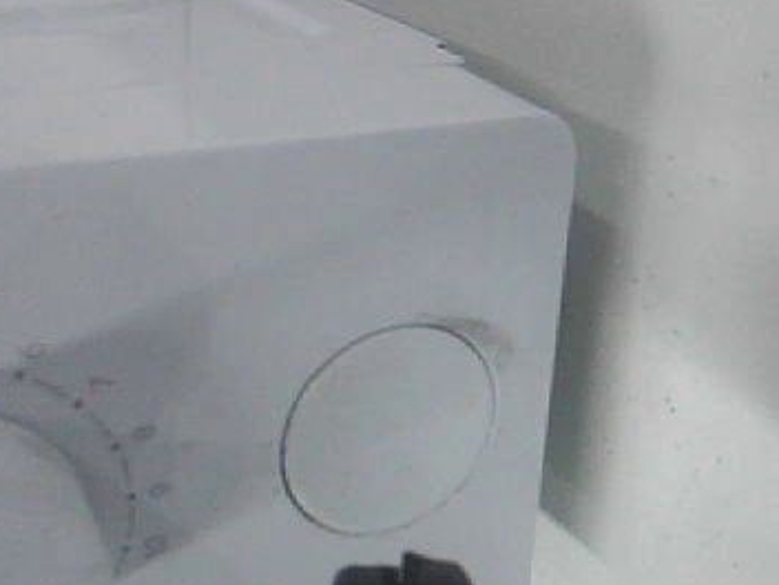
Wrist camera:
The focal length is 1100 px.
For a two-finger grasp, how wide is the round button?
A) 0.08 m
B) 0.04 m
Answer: B
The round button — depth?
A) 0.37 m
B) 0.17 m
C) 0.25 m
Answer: B
